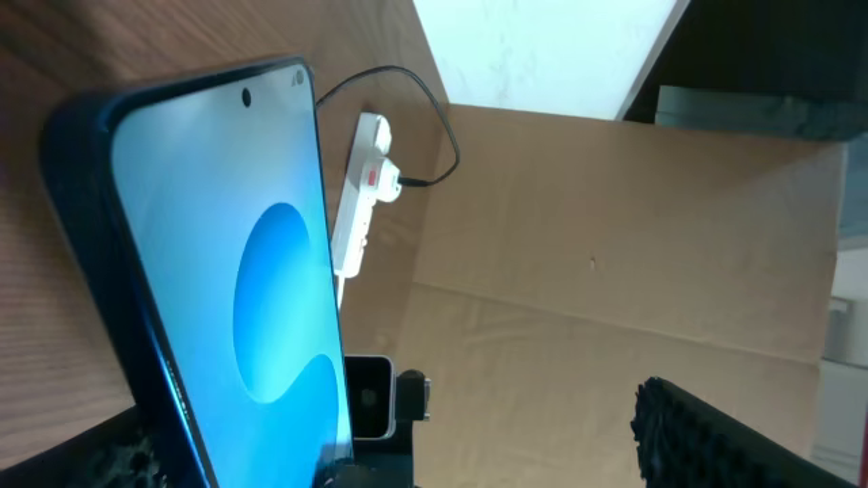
If the phone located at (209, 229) must end up exactly halfway across the photo, which way does it travel, left or right?
A. right
B. left
A. right
If the white adapter were put where the phone is and the phone where the white adapter is, would the phone be moving away from the camera?
A. no
B. yes
B. yes
If depth keying removed only the more distant of the phone and the white adapter, would the white adapter disappear from the picture?
A. no
B. yes
B. yes
